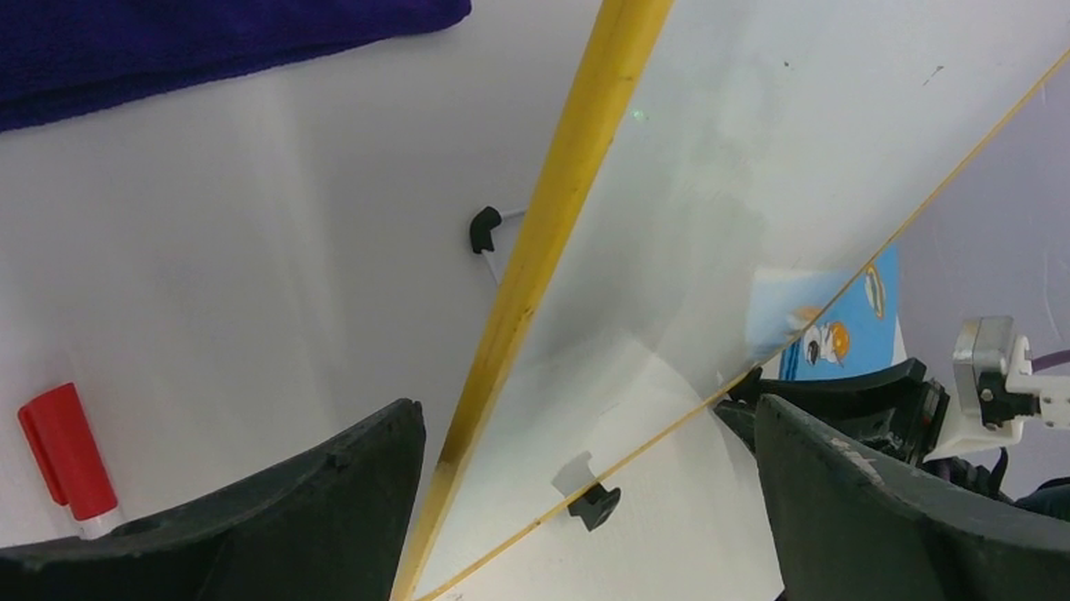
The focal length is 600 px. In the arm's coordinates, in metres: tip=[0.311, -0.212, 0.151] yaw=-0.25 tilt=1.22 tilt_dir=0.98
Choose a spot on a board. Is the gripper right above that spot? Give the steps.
Board: at (772, 123)
Going straight down, the gripper lands at: (566, 409)
Gap right in the picture ≈ -0.001 m
Gap up in the picture ≈ 0.052 m
Picture right, in the arm's axes = (cos(yaw), sin(yaw)) = (cos(-0.25), sin(-0.25)) = (0.969, -0.247)
Picture up, in the arm's axes = (-sin(yaw), cos(yaw)) = (0.247, 0.969)
Move = gap right × picture right + gap up × picture up = -0.001 × (0.969, -0.247) + 0.052 × (0.247, 0.969) = (0.012, 0.051) m
New position = tip + move = (0.311, -0.212) + (0.012, 0.051) = (0.323, -0.161) m
Length of the move = √(0.012² + 0.051²) = 0.052 m
Lined up (within 0.02 m)? 0.052 ≥ 0.02, so no
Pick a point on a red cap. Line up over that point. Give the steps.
Red cap: at (54, 423)
Going straight down, the gripper lands at: (566, 409)
Gap right in the picture ≈ -0.100 m
Gap up in the picture ≈ -0.001 m
Picture right, in the arm's axes = (cos(yaw), sin(yaw)) = (cos(-0.25), sin(-0.25)) = (0.969, -0.247)
Picture up, in the arm's axes = (-sin(yaw), cos(yaw)) = (0.247, 0.969)
Move = gap right × picture right + gap up × picture up = -0.100 × (0.969, -0.247) + (-0.001) × (0.247, 0.969) = (-0.097, 0.024) m
New position = tip + move = (0.311, -0.212) + (-0.097, 0.024) = (0.214, -0.188) m
Length of the move = √((-0.097)² + 0.024²) = 0.100 m
Lined up already (within 0.02 m)? 0.100 ≥ 0.02, so no
